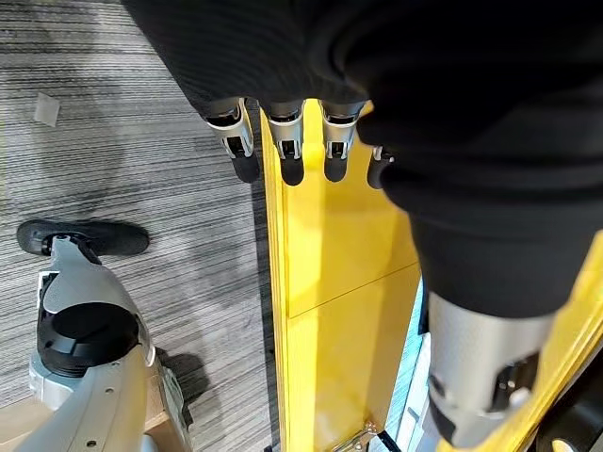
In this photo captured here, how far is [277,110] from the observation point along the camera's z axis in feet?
0.43

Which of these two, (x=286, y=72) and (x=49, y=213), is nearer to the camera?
(x=286, y=72)

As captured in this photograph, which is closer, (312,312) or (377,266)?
(312,312)

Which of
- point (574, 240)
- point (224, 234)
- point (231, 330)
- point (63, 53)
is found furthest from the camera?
point (231, 330)

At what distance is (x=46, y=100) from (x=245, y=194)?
37.0 centimetres

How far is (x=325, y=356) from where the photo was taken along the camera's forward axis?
0.75 meters

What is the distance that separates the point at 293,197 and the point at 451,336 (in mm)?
457

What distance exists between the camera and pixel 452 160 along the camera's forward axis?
51mm

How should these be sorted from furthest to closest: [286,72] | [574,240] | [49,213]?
1. [49,213]
2. [286,72]
3. [574,240]

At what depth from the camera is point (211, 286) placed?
0.74 meters

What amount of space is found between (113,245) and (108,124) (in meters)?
0.22

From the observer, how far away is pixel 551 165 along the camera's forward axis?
4.5 cm

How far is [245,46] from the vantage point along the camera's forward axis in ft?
0.22

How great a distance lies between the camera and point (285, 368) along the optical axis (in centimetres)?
68.4

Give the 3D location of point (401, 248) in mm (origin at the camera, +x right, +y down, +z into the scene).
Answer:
(240, 13, 752)

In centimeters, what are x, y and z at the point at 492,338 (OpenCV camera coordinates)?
(4.0, 2.1, 6.3)

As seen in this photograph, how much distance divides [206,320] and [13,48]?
62.3 centimetres

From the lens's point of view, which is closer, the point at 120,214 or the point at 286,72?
the point at 286,72

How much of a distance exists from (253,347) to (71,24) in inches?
32.14

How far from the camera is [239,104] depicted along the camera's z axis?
4.84 inches

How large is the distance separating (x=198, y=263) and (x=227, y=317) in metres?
0.19

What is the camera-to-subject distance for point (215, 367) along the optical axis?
2.762 feet

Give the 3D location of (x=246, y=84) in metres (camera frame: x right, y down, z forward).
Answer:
(-0.016, -0.042, 0.078)
